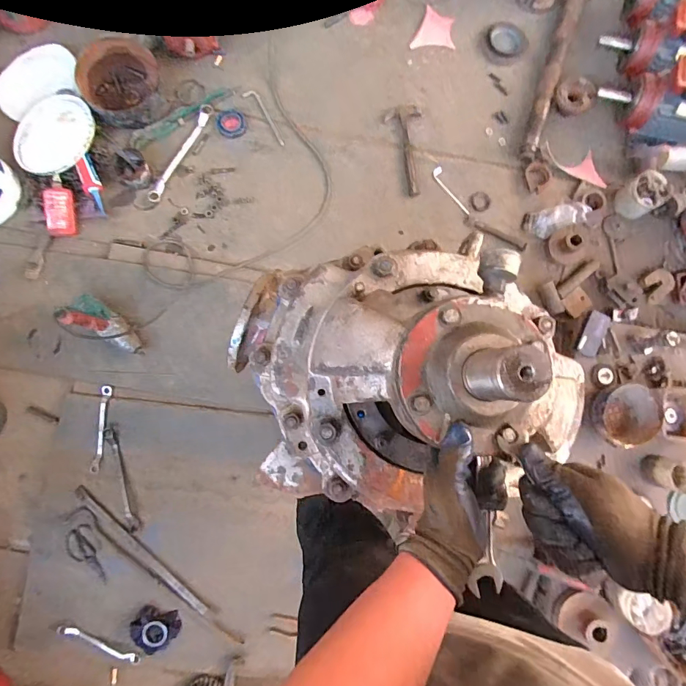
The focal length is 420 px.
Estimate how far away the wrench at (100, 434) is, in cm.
127.5
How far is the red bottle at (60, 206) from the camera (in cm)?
133.9
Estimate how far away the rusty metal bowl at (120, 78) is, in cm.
138.8
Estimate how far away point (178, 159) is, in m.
1.41
